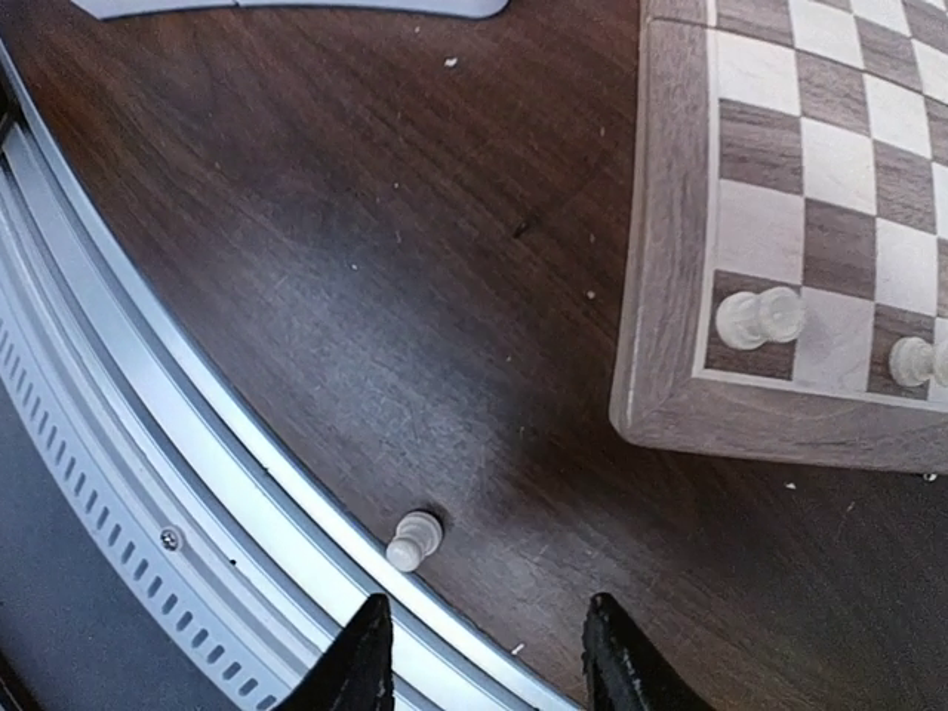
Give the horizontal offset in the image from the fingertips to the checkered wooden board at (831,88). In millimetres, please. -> Around 122 mm right.
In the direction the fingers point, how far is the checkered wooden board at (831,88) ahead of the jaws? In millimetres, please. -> The checkered wooden board at (831,88) is 95 mm ahead.
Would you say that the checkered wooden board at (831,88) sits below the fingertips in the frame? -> No.
